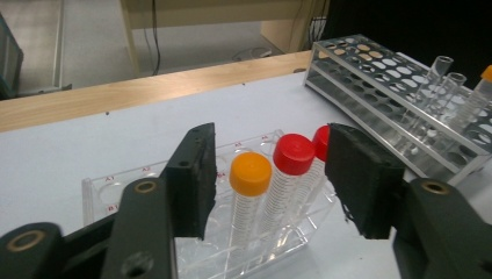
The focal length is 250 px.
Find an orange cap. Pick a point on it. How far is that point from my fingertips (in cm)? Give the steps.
Where the fingertips would meet: pixel (268, 144), depth ≈ 11.2 cm
Orange cap: pixel (250, 176), depth ≈ 12.0 cm
Ahead = object depth − fingertip depth = 12.0 − 11.2 = 0.8 cm
Right of the fingertips ≈ -0.8 cm
Down from the fingertips ≈ 1.5 cm
Total distance = √(ahead² + right² + down²) = √(0.8² + (-0.8)² + 1.5²) = 1.9 cm
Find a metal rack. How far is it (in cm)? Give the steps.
Location: (369, 80)
Opposite edges: (312, 52), (484, 161)
Size in pixels = √((484 − 312)² + (161 − 52)²) = 204 px
Physical size ≈ 24.3 cm
Depth = focal length × physical size / size in pixels = 250 × 24.3 / 204 = 29.8 cm
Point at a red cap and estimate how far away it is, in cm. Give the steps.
Location: (294, 149)
Opposite edges: (284, 172), (303, 136)
Size in pixels = √((303 − 284)² + (172 − 136)²) = 41 px
Physical size ≈ 2.2 cm
Depth = focal length × physical size / size in pixels = 250 × 2.2 / 41 = 13.4 cm
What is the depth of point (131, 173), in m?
0.176
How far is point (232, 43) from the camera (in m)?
2.117
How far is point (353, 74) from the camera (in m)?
0.359
